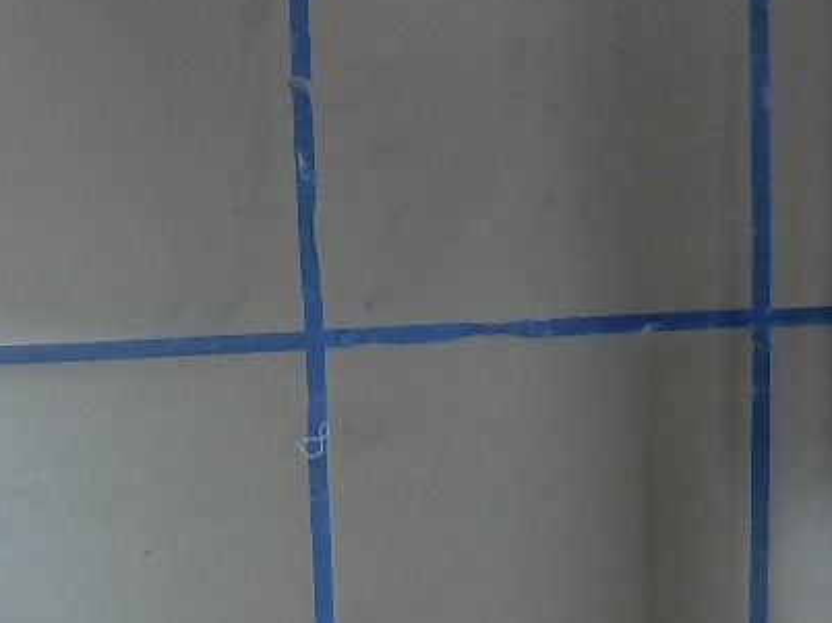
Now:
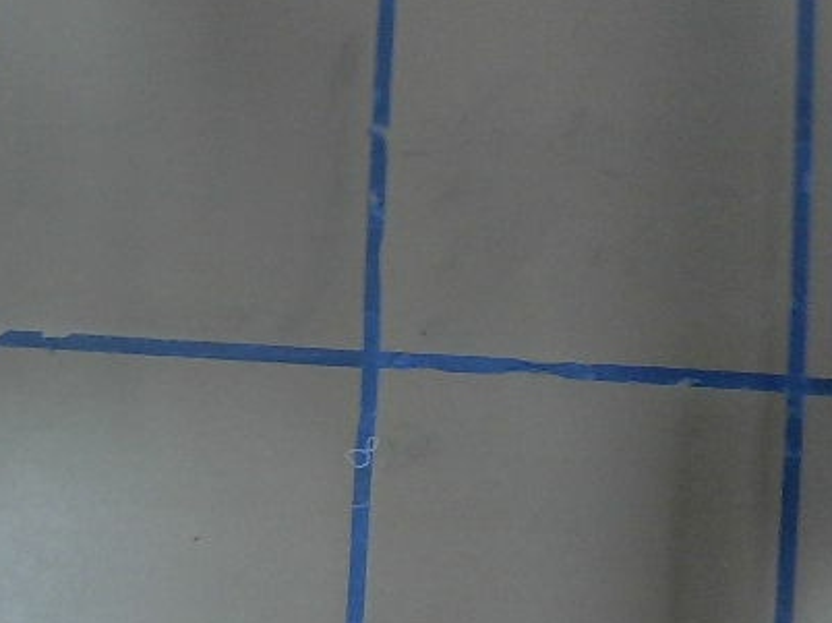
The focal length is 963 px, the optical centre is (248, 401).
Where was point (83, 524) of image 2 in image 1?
[24, 552]
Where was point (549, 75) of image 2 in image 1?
[480, 2]
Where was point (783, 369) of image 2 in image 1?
[748, 303]
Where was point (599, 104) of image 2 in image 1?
[536, 31]
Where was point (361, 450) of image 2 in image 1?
[313, 438]
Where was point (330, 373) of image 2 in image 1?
[271, 360]
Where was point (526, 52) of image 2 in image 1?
out of view
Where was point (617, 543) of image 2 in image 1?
[589, 503]
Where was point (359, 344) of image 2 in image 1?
[299, 325]
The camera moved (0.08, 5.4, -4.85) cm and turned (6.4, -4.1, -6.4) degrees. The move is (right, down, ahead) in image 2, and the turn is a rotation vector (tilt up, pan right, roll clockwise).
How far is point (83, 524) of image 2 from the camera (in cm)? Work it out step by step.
Match in image 1: (24, 552)
Lens distortion: small
With the camera's turn undone = (24, 552) rotated by (-6.4, 4.1, 6.4) degrees = (70, 639)
Parallax in y = 639 − 524 = 115 px
Pixels from centre = 639 − 401 = 238 px
Depth = (focal length × move down − pixels from centre × move ahead) / parallax = (963 × 5.4 − 238 × (-4.85)) / 115 = (5200.2 − (-1154.3)) / 115 = 6354.5 / 115 = 55.3 cm
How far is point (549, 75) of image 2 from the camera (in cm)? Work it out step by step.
Match in image 1: (480, 2)
Lens distortion: small
With the camera's turn undone = (480, 2) rotated by (-6.4, 4.1, 6.4) degrees = (581, 147)
Parallax in y = 147 − 75 = 72 px
Pixels from centre = 147 − 401 = -254 px
Depth = (focal length × move down − pixels from centre × move ahead) / parallax = (963 × 5.4 − (-254) × (-4.85)) / 72 = (5200.2 − 1231.9) / 72 = 3968.3 / 72 = 55.1 cm
